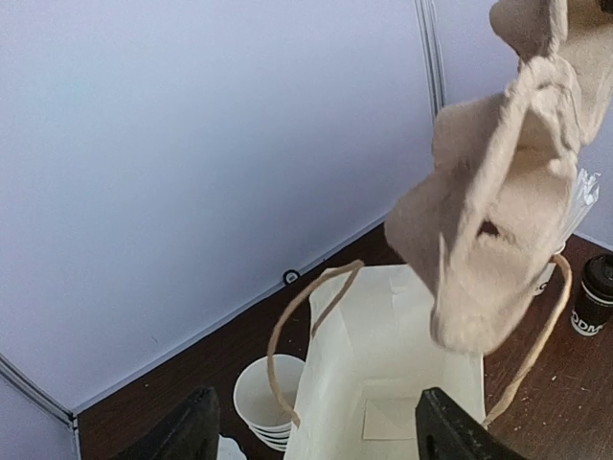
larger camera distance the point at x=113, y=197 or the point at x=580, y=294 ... The point at x=113, y=197
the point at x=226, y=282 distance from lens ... 25 inches
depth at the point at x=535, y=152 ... 5 inches
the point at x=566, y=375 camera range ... 14 inches
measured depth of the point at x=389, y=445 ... 15 inches
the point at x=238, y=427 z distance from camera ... 17 inches
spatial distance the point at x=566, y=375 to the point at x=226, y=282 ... 25 inches
